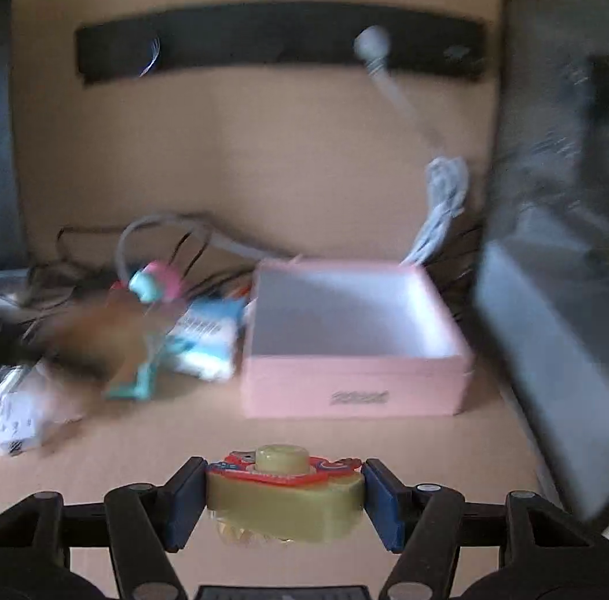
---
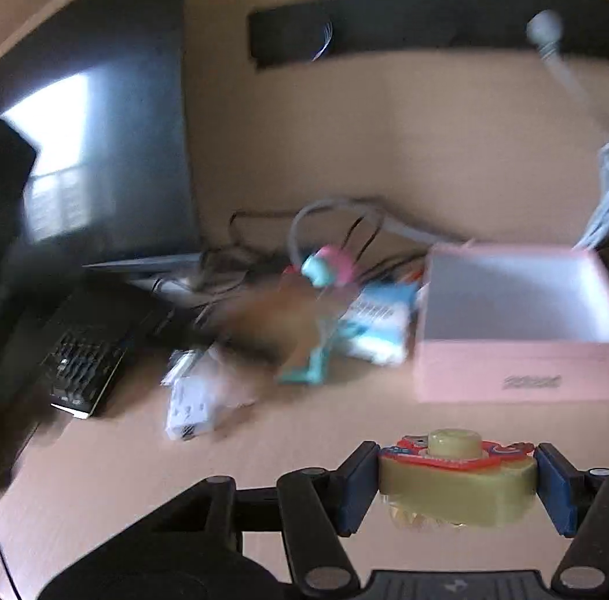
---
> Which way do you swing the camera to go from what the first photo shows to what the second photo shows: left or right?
left
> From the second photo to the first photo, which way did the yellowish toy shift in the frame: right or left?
left
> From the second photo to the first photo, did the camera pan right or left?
right
